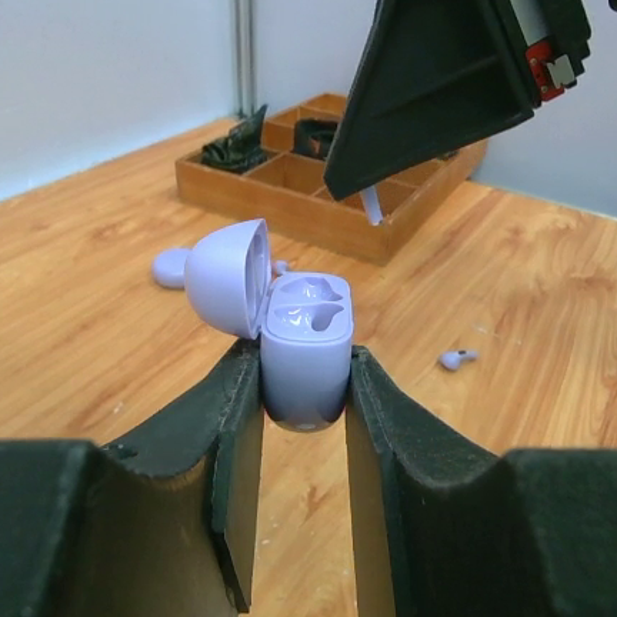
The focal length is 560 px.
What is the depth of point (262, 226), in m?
0.140
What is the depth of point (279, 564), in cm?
29.0
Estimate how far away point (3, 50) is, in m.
0.608
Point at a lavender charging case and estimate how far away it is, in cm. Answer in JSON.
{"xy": [302, 313], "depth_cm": 12.7}
